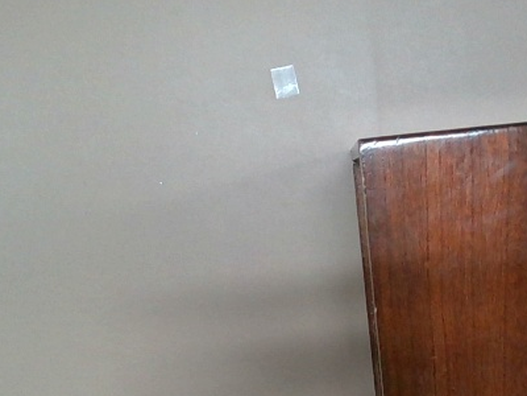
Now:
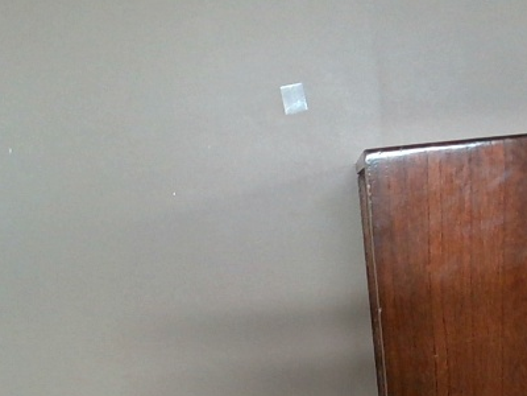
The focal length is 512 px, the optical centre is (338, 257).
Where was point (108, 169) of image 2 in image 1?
[91, 157]
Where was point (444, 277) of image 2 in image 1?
[444, 275]
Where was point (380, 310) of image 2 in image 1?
[375, 310]
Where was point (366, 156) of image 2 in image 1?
[361, 146]
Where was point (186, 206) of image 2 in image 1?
[174, 196]
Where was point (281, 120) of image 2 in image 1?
[272, 105]
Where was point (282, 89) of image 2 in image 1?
[273, 71]
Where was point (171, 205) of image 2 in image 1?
[159, 194]
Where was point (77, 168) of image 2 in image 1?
[58, 156]
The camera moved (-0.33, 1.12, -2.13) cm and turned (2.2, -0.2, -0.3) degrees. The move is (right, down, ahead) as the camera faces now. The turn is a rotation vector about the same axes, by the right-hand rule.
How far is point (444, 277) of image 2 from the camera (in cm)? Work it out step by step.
Match in image 1: (444, 275)
Lens distortion: small
Corrected for the turn = (444, 275) rotated by (-2.2, 0.2, 0.3) degrees = (446, 295)
Shift in y = 295 - 277 = 18 px
Pixels from centre = 295 - 257 = 38 px
Depth = (focal length × move down - pixels from centre × move ahead) / shift = (512 × 1.12 - 38 × (-2.13)) / 18 = (573.44 - (-80.94)) / 18 = 654.38 / 18 = 36.4 cm
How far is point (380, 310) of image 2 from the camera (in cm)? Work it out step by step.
Match in image 1: (375, 310)
Lens distortion: small
Corrected for the turn = (375, 310) rotated by (-2.2, 0.2, 0.3) degrees = (377, 330)
Shift in y = 330 - 310 = 20 px
Pixels from centre = 330 - 257 = 73 px
Depth = (focal length × move down - pixels from centre × move ahead) / shift = (512 × 1.12 - 73 × (-2.13)) / 20 = (573.44 - (-155.49)) / 20 = 728.93 / 20 = 36.4 cm
